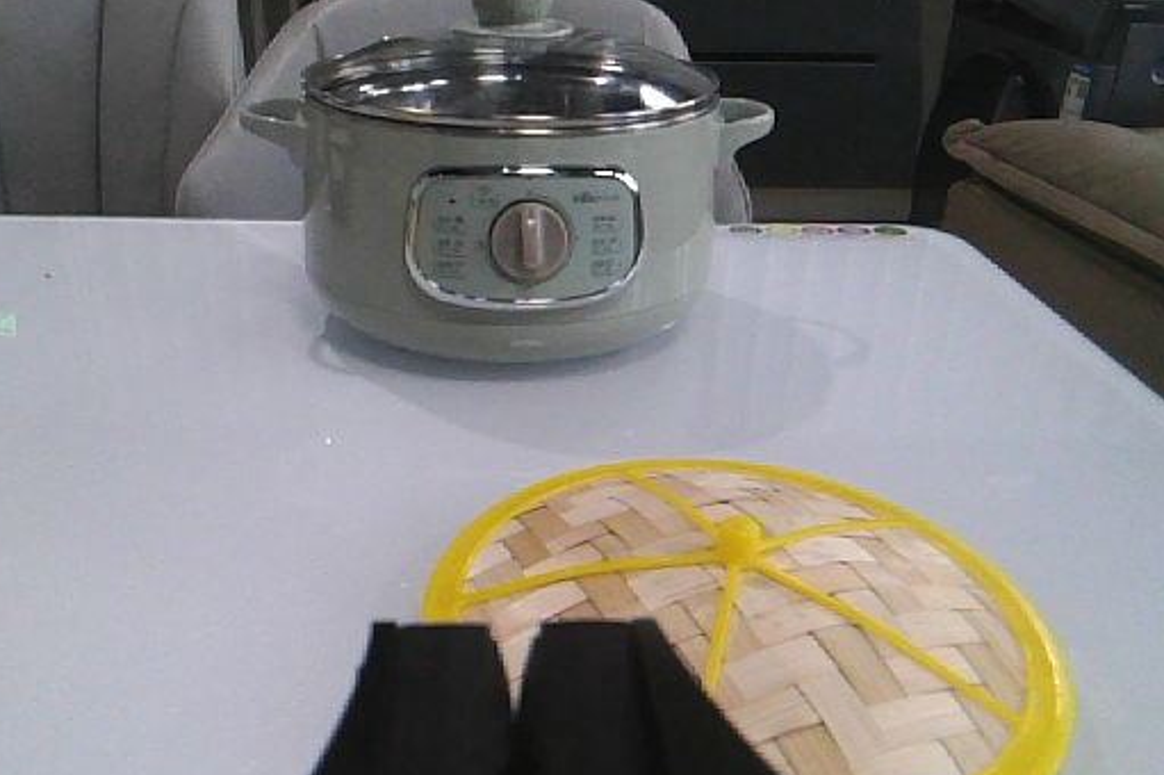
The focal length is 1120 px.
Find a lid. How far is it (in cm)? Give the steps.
Pixel: (784, 634)
Edge pixels: (503, 501), (1062, 769)
Apparent size = √((1062 - 503)² + (769 - 501)²) = 620 px
Real size ≈ 21.7 cm
Depth = focal length · real size / apparent size = 1120 · 21.7 / 620 = 39.2 cm
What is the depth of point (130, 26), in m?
1.414
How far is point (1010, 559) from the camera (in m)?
0.466
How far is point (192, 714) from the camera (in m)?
0.371
